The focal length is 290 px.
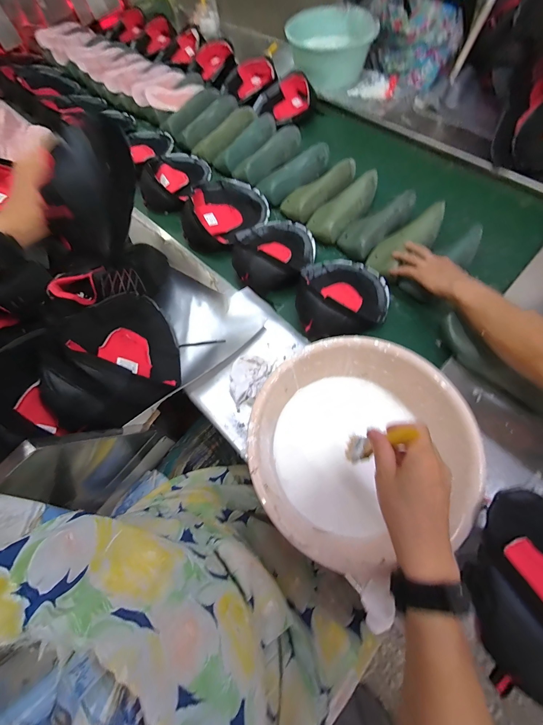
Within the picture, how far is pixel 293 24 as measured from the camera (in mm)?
1084

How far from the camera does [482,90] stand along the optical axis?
3.271 feet

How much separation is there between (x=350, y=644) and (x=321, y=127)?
1394 millimetres

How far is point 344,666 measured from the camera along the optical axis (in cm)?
42.6

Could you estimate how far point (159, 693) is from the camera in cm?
17.4

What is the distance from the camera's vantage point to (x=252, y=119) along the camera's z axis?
0.92 meters

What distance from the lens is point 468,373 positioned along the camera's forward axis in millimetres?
572

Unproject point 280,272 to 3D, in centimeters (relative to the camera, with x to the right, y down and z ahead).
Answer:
(2.0, -20.4, 66.0)

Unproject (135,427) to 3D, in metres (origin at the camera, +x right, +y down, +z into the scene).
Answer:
(-0.233, 0.110, 0.494)

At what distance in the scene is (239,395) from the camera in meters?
0.54

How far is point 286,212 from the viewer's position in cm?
80.5

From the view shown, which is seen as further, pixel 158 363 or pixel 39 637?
pixel 158 363

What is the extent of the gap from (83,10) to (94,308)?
1926 millimetres

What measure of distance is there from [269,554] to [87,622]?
0.34 m

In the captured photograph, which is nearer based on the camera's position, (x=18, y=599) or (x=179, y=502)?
(x=18, y=599)

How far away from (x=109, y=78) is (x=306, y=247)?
1103 millimetres

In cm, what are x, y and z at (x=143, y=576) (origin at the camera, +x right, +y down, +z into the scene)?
(-10.1, 16.8, 22.8)

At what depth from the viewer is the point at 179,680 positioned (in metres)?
0.19

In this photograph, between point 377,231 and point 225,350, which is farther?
point 377,231

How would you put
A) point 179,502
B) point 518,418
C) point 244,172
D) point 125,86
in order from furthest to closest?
point 125,86
point 244,172
point 518,418
point 179,502

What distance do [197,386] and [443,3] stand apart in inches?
60.77

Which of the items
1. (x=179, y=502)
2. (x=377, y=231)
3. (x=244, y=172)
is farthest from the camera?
(x=244, y=172)

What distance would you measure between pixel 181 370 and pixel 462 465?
1.613ft
